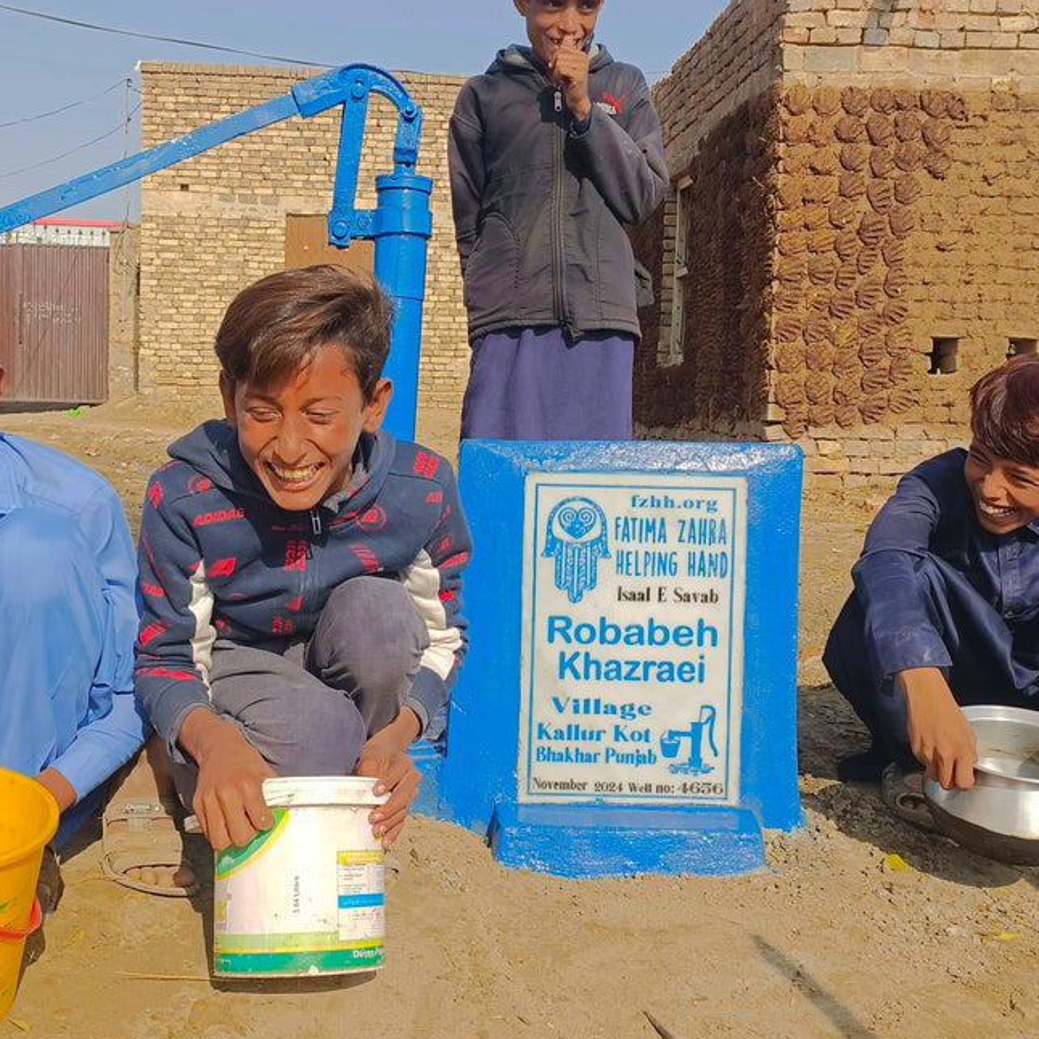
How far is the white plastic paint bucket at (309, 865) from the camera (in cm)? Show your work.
Endpoints: (297, 777), (297, 978)
Actual size: about 28.3 cm
Apparent size = 978 - 777 = 201 px
Focal length: about 1140 px
Depth = focal length * actual size / apparent size = 1140 * 28.3 / 201 = 160.5 cm
